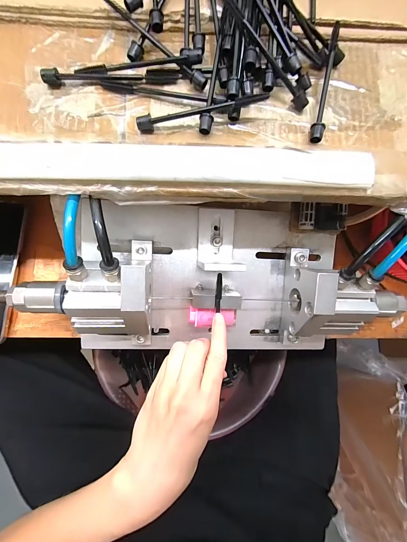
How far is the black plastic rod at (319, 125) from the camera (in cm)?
20.6
